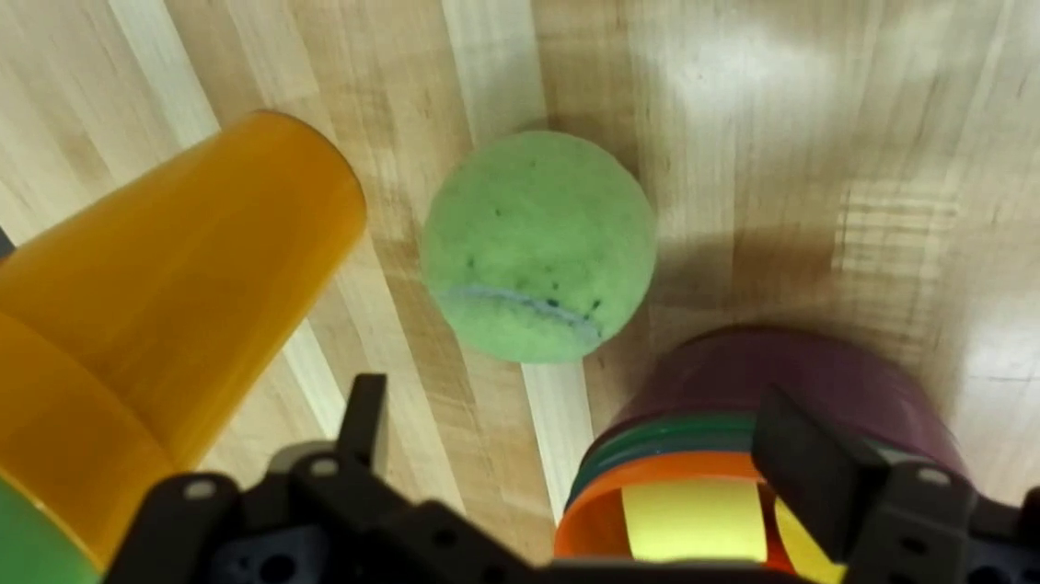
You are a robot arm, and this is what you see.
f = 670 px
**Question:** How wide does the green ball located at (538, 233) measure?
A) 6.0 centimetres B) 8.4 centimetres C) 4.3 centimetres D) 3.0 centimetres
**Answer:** A) 6.0 centimetres

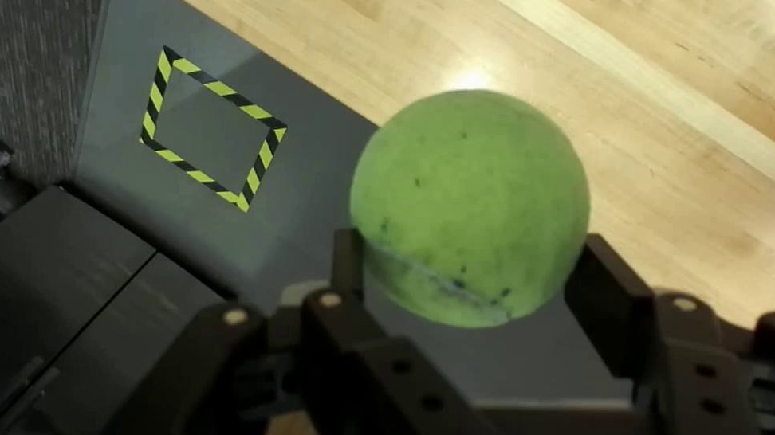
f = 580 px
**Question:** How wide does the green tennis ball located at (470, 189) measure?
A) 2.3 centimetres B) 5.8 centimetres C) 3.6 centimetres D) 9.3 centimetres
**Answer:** B) 5.8 centimetres

